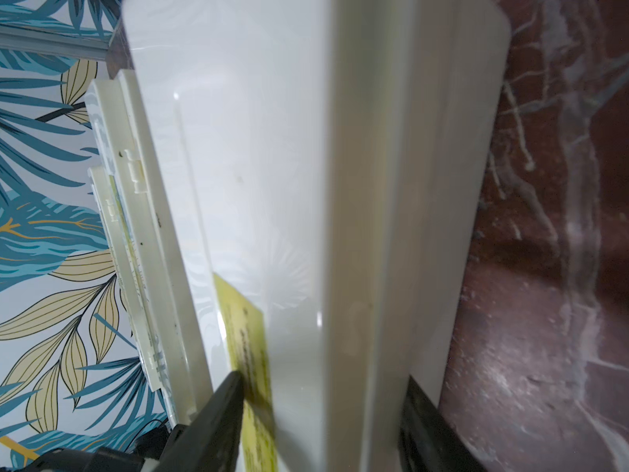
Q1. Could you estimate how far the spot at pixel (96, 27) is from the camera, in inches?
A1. Maybe 20.4 inches.

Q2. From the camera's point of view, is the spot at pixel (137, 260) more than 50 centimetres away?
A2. no

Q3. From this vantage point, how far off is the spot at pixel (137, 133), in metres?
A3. 0.196 metres.

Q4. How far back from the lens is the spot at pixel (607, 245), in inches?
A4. It's roughly 3.3 inches from the lens.

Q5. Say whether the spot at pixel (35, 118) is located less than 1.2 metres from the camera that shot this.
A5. yes

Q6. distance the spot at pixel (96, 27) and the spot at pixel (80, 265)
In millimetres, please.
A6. The distance is about 491 millimetres.

